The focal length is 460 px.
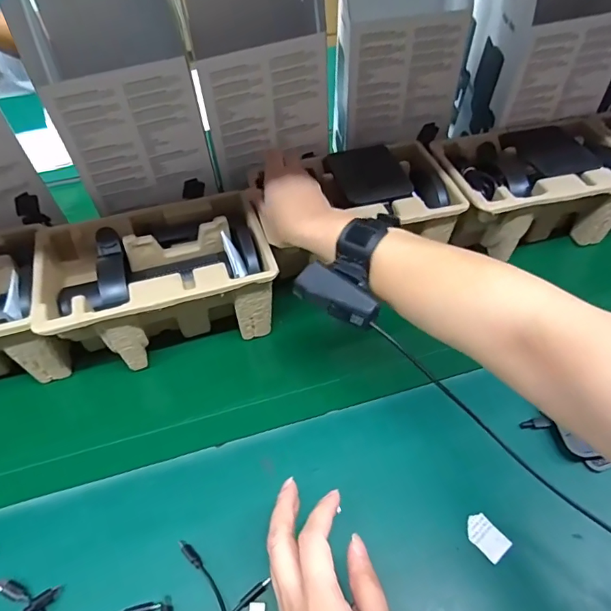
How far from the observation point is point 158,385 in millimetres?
562

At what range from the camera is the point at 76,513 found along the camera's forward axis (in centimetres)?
41.1

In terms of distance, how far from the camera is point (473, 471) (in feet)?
1.404

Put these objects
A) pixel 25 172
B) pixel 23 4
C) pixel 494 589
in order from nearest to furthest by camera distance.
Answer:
pixel 494 589
pixel 23 4
pixel 25 172

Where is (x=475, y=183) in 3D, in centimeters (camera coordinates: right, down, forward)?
(19.5, -14.0, 52.5)

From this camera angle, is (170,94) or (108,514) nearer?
(108,514)

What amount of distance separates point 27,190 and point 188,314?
261mm

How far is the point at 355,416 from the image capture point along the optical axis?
1.527 ft

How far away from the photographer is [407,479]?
17.44 inches

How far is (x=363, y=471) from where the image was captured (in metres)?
0.450

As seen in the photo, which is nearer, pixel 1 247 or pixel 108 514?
pixel 108 514

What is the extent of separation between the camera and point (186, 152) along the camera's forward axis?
53.9 cm

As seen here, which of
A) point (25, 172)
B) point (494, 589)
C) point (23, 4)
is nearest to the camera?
point (494, 589)

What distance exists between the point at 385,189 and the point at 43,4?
1.361 feet

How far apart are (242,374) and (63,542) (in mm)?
254

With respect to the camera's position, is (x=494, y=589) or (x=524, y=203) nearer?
(x=494, y=589)

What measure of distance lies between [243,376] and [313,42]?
0.397 metres

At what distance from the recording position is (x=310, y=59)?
20.26 inches

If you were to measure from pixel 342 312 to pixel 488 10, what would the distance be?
1.691ft

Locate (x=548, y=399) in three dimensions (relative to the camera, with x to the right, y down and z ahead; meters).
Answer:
(0.153, 0.059, 0.289)

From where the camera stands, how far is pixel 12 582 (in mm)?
363

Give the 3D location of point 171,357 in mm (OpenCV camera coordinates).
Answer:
(-158, 62, 543)

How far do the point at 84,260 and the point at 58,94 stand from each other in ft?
0.548
